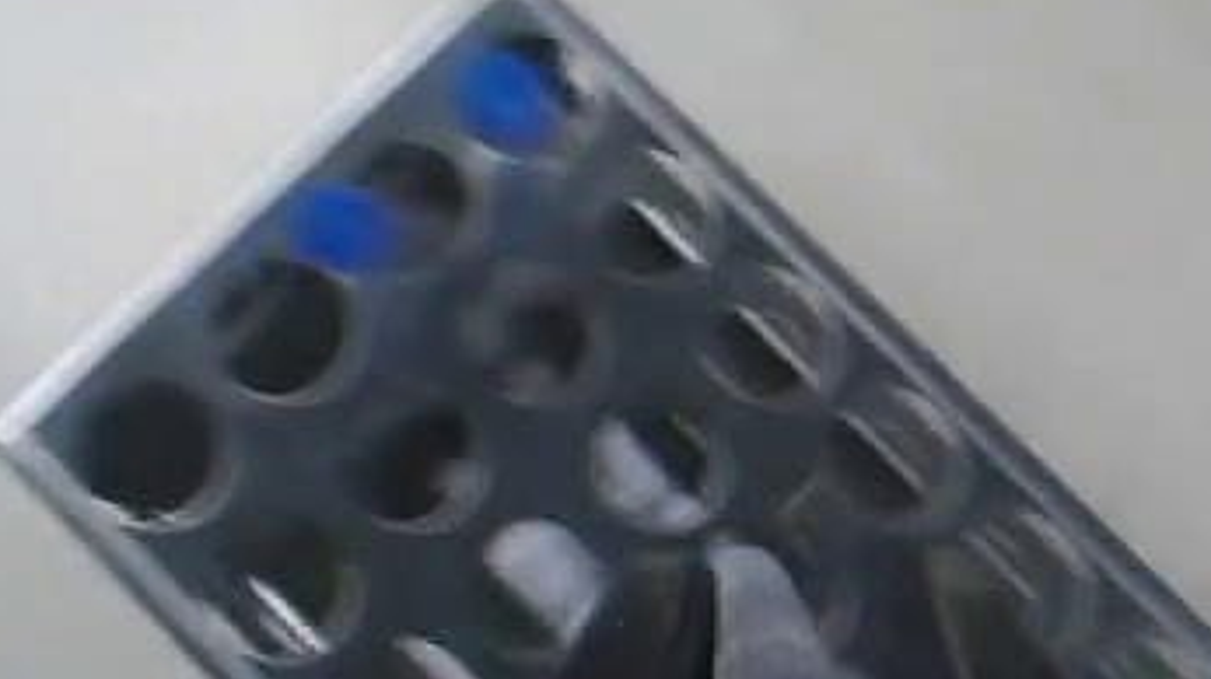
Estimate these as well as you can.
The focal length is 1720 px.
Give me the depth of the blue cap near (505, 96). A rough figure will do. The camera sees the blue cap near (505, 96) at a depth of 11 inches.
